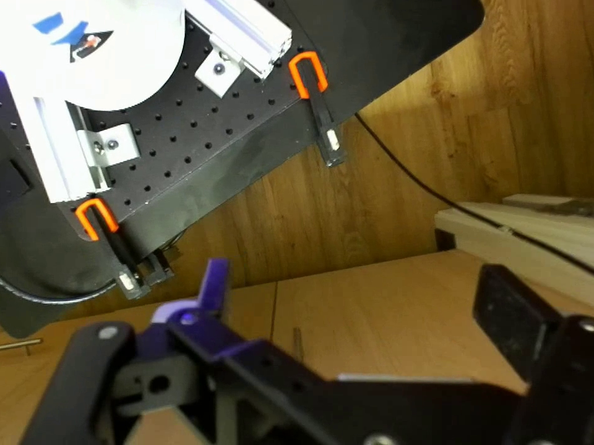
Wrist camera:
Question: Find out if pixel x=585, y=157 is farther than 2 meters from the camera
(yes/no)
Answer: No

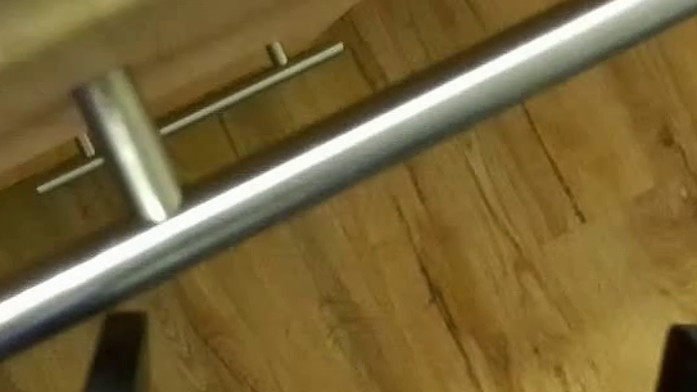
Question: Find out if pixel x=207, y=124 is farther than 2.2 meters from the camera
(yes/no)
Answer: No

